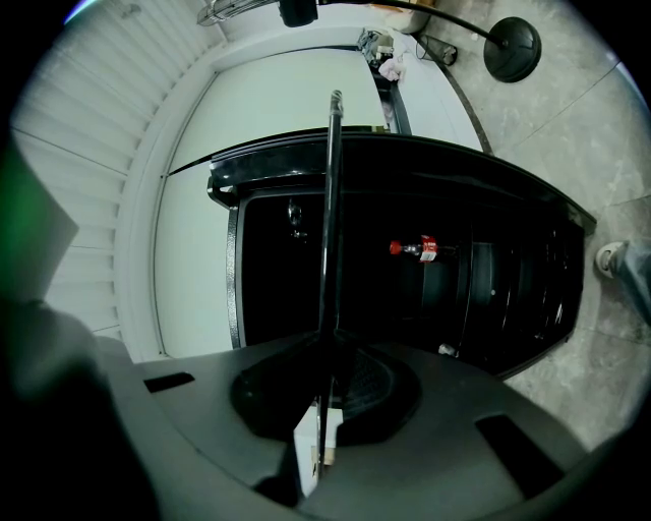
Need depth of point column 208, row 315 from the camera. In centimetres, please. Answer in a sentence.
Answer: The depth of point column 208, row 315 is 86.9 cm.
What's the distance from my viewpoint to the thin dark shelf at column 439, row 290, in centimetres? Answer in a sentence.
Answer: From the lens, the thin dark shelf at column 439, row 290 is about 45.8 cm away.
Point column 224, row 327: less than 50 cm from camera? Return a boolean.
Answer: False
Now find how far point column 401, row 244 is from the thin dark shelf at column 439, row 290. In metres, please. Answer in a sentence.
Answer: The real-world distance between the thin dark shelf at column 439, row 290 and point column 401, row 244 is approximately 0.300 m.
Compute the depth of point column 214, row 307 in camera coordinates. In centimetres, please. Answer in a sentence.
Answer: The estimated depth of point column 214, row 307 from the camera is 85.9 cm.
